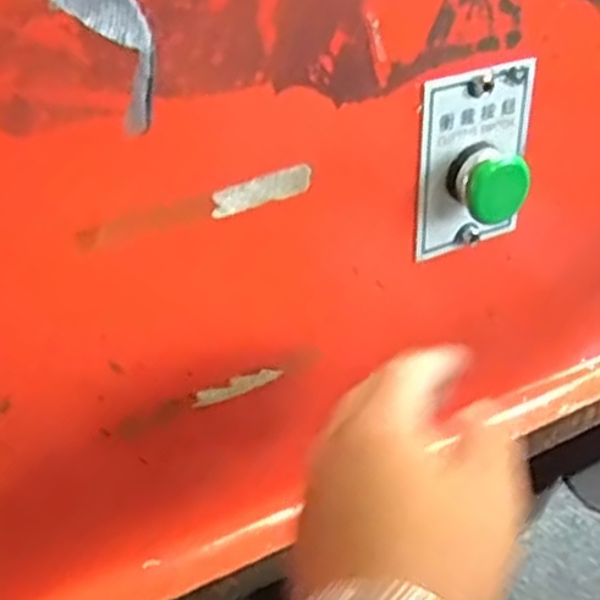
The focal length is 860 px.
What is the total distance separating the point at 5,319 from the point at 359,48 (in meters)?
0.167

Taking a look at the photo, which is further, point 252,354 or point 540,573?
point 540,573

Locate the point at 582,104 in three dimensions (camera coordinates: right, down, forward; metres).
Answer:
(0.224, -0.155, 0.661)

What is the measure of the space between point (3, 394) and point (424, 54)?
213 millimetres

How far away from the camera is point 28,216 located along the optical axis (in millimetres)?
305

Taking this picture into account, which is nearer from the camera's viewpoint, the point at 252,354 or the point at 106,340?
the point at 106,340

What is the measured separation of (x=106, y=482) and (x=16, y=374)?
0.342ft

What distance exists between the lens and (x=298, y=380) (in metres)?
0.414

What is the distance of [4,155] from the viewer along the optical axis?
0.290m

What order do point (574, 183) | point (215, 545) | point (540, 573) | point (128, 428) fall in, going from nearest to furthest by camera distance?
point (128, 428), point (215, 545), point (540, 573), point (574, 183)

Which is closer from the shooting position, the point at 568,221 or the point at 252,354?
the point at 252,354

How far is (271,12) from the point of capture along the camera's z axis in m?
0.306

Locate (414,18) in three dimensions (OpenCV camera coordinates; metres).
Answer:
(0.046, -0.112, 0.336)

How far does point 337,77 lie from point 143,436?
0.595 ft

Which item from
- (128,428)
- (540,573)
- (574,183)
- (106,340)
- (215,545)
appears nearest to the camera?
(106,340)

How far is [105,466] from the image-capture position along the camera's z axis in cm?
42.4

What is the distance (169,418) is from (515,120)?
0.209m

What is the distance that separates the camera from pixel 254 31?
1.005ft

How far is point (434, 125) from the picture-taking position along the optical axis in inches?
14.51

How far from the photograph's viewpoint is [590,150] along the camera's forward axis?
684 mm

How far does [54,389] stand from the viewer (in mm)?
351

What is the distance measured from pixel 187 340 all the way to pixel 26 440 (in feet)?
0.243

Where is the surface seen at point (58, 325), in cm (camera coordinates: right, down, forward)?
(-9.1, 0.9, 33.7)
